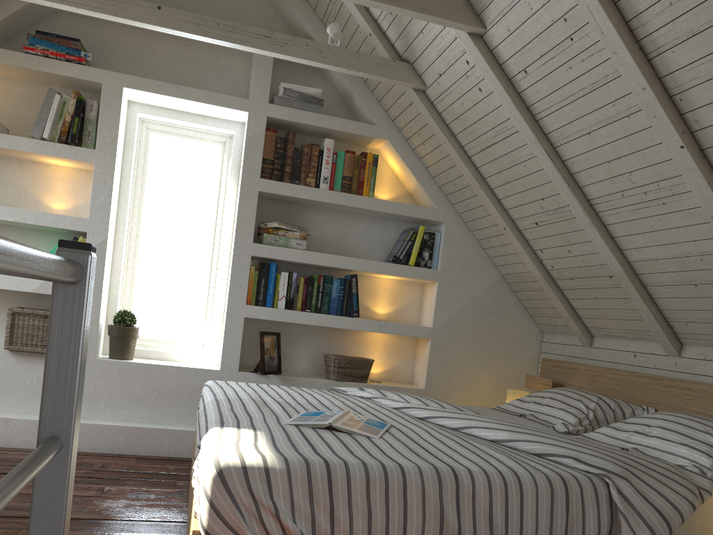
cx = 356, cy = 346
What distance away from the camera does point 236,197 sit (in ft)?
10.9

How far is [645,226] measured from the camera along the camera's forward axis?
7.33 feet

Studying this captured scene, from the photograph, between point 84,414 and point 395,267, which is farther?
point 395,267

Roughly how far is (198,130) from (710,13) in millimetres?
2539

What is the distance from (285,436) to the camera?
64.2 inches

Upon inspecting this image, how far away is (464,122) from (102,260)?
1.84 m

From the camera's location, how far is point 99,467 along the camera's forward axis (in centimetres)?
273

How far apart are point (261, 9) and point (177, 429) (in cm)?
227

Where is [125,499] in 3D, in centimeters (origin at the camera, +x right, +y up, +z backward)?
(-89, -58, -236)

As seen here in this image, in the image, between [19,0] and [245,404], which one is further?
[19,0]

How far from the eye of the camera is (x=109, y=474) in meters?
2.65

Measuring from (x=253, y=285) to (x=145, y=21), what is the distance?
1276mm

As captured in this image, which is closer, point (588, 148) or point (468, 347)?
point (588, 148)

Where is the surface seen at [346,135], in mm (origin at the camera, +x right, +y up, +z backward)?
(-54, 1141, -3302)

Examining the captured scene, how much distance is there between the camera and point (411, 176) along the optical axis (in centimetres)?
337

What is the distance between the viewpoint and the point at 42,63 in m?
2.87

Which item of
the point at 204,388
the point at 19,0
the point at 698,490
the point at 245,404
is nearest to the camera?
the point at 698,490

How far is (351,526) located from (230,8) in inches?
116

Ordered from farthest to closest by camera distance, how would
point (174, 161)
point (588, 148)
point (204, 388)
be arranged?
point (174, 161), point (204, 388), point (588, 148)

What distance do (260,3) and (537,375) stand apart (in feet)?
8.44

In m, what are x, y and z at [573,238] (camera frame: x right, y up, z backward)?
(0.94, 0.47, -2.67)

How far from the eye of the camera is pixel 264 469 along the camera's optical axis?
1.37 m

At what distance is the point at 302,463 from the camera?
141 centimetres
